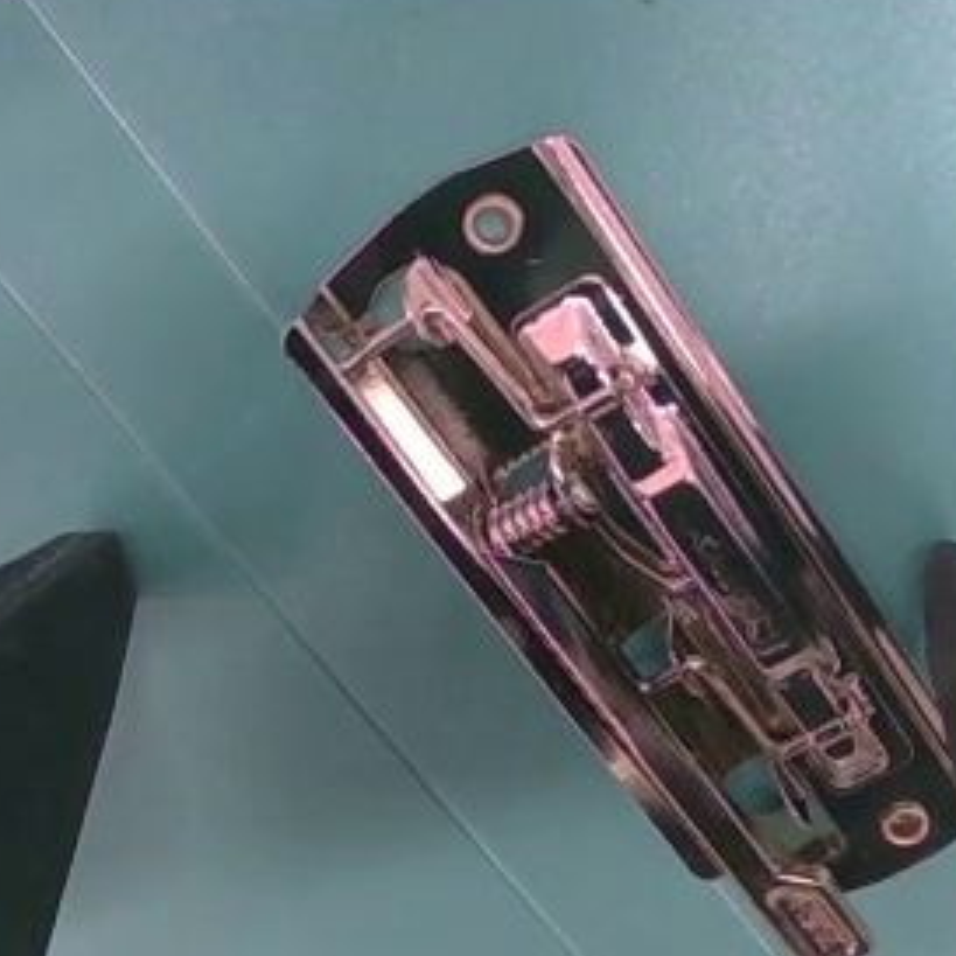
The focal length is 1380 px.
Prompt: Judging by the image, how wide do you think the silver clip is? No need to be exact. Say it as you would aloud.
Response: Three centimetres

